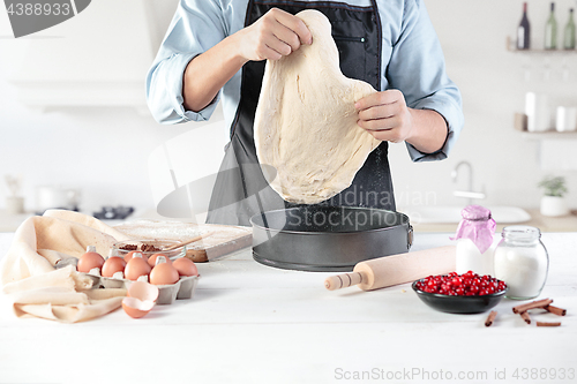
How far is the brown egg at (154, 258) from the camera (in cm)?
99.6
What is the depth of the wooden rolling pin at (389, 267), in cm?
97.2
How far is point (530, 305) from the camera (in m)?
0.82
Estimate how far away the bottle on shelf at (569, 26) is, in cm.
288.9
